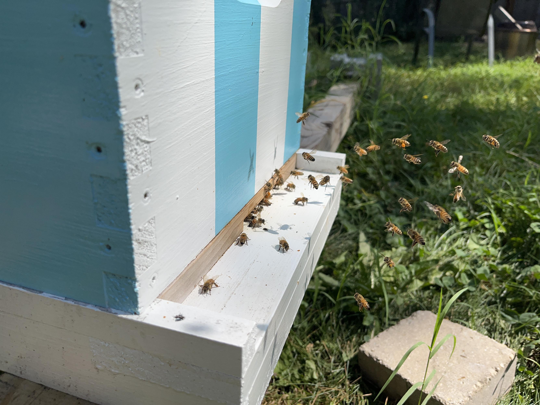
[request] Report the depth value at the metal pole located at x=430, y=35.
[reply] 13.9 feet
